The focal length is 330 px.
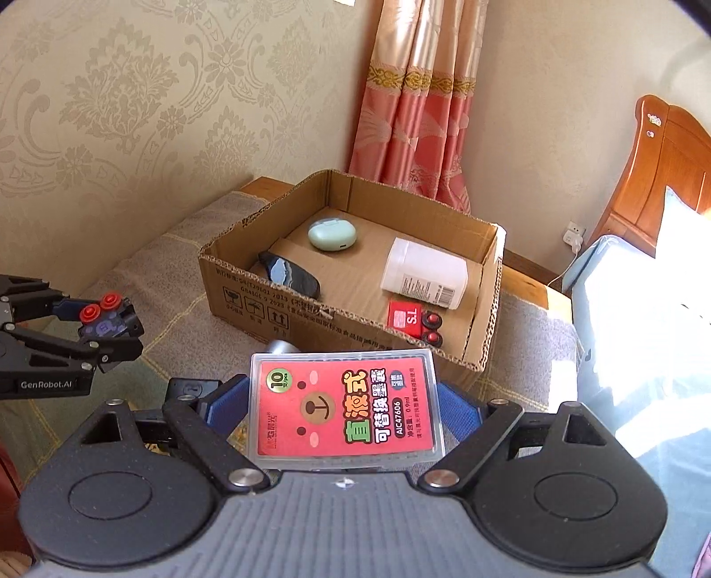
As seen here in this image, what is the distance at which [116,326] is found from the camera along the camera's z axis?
0.657 ft

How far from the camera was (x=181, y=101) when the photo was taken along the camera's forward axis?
0.331 m

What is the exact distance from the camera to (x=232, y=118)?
0.435 metres

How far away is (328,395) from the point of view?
13.1 centimetres

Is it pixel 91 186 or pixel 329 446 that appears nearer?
pixel 329 446

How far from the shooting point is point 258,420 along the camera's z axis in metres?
0.125

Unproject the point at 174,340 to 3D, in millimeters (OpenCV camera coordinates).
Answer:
(-166, 35, 295)

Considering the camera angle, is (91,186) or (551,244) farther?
(551,244)

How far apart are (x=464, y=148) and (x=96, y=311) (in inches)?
54.09

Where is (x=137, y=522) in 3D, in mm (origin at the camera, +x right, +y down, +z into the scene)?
(-34, 36, 38)

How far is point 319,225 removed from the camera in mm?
387

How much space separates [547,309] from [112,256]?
586 millimetres

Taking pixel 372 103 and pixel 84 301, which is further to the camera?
pixel 372 103

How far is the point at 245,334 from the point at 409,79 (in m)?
0.738

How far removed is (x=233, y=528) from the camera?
0.042 m

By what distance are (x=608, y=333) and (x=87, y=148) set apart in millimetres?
1159

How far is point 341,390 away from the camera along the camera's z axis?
0.132 meters

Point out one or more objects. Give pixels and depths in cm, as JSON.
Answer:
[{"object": "red label", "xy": [344, 407], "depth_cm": 12.8}, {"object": "white bottle", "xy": [424, 274], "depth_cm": 31.6}, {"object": "red toy car", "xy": [413, 320], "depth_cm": 28.6}, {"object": "mint green case", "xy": [332, 235], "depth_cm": 38.1}, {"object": "cardboard box", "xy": [266, 306], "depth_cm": 26.8}]
